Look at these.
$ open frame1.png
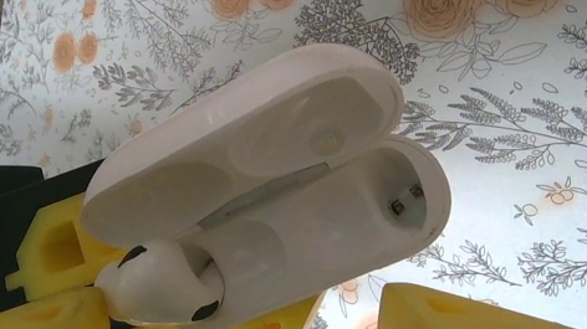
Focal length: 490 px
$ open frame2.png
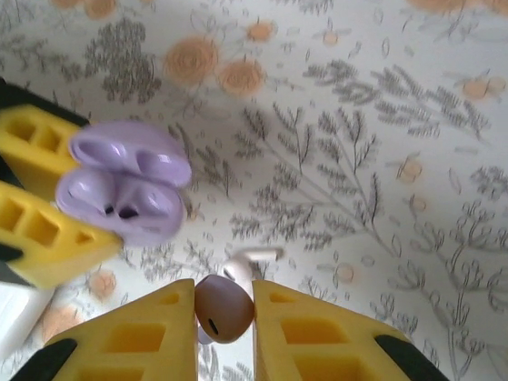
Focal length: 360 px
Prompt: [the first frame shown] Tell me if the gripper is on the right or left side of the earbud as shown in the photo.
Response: right

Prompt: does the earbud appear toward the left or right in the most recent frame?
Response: left

